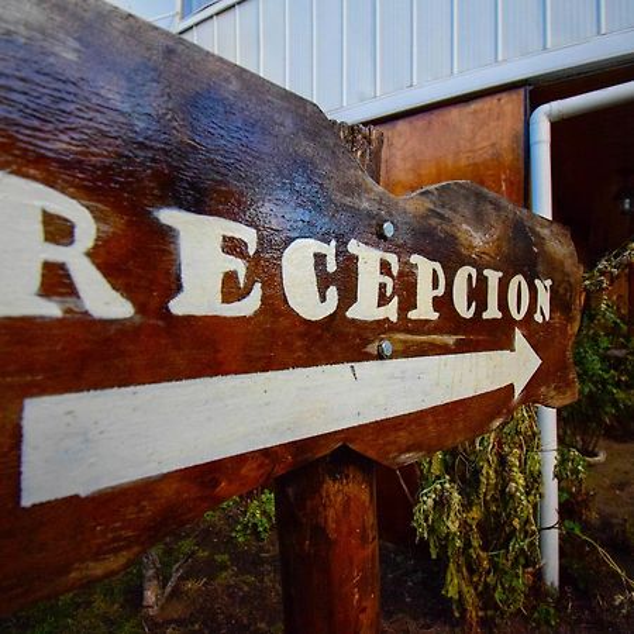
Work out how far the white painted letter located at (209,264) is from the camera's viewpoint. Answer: 81.7 centimetres
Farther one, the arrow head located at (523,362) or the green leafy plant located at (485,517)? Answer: the green leafy plant
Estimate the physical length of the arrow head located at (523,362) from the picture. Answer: 12.9 centimetres
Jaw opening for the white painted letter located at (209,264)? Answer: 10.1 centimetres
